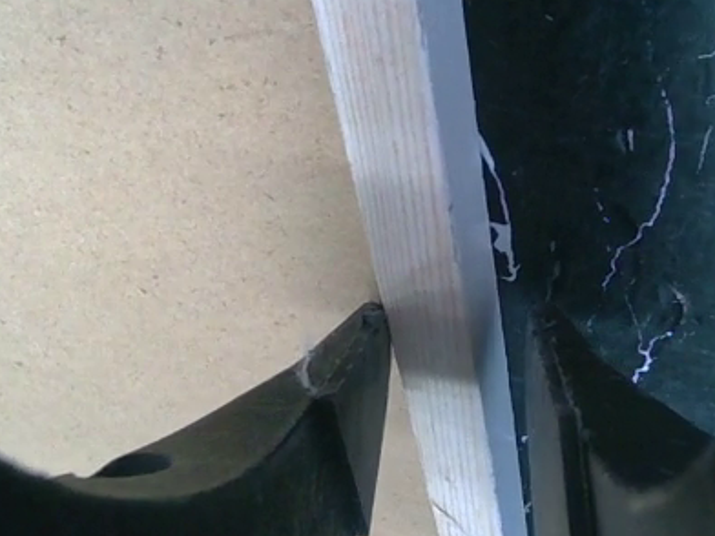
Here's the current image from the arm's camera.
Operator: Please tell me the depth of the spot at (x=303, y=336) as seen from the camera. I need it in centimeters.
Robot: 16.3
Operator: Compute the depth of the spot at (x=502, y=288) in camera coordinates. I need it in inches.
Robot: 6.0
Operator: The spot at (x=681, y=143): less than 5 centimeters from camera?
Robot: no
